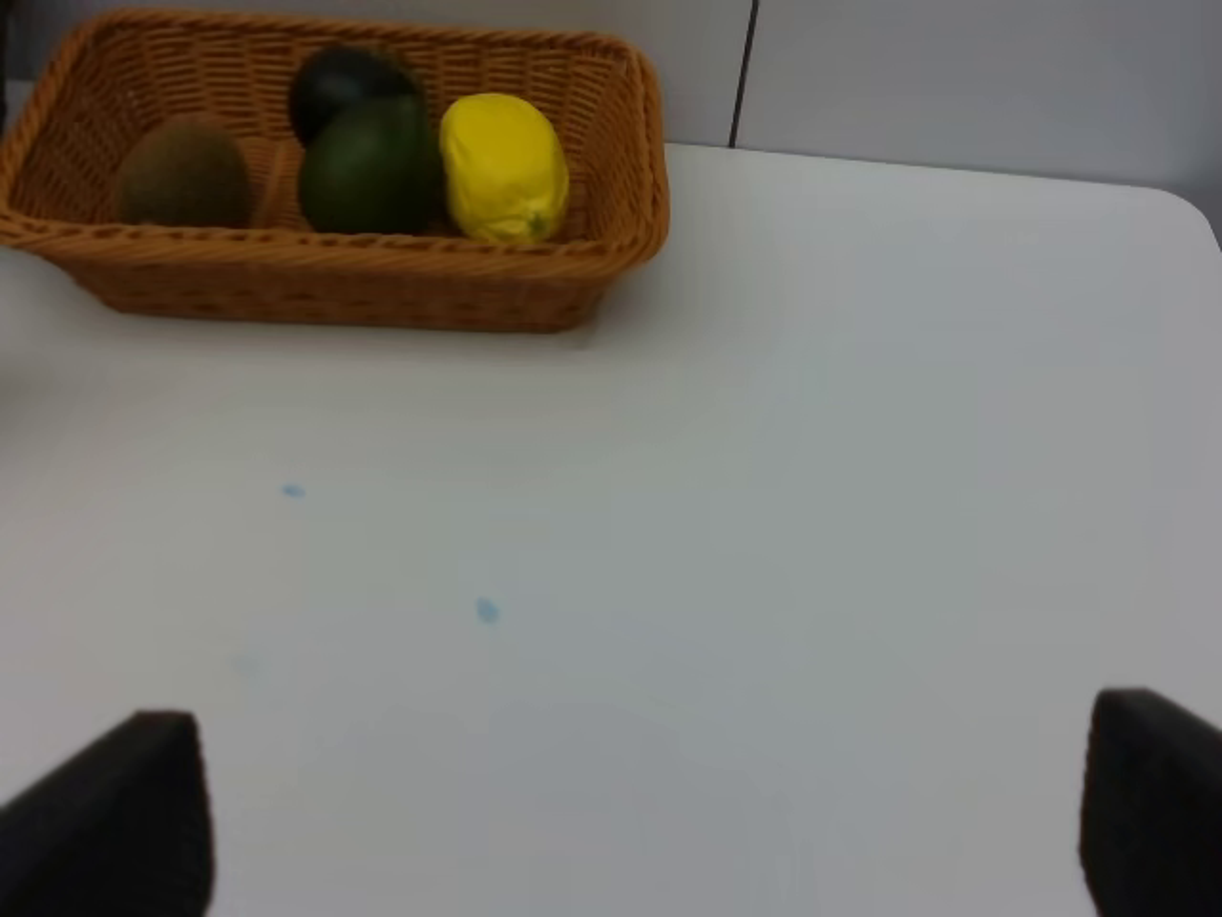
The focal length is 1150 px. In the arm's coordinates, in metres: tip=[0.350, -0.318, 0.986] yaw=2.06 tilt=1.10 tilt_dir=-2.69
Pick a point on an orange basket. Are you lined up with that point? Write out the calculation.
Orange basket: at (327, 287)
Spot straight below the gripper: below the image
Gap right in the image: about -0.110 m
Gap up in the image: about 0.346 m
Image right, in the arm's axes = (cos(yaw), sin(yaw)) = (cos(2.06), sin(2.06)) = (-0.470, 0.883)
Image up, in the arm's axes = (-sin(yaw), cos(yaw)) = (-0.883, -0.470)
Move = gap right * image right + gap up * image up = -0.110 * (-0.470, 0.883) + 0.346 * (-0.883, -0.470) = (-0.254, -0.260) m
Goal = tip + move = (0.350, -0.318) + (-0.254, -0.260) = (0.096, -0.578) m
Distance to move = sqrt((-0.254)^2 + (-0.260)^2) = 0.363 m
Lined up (within 0.02 m)? 0.363 >= 0.02, so no
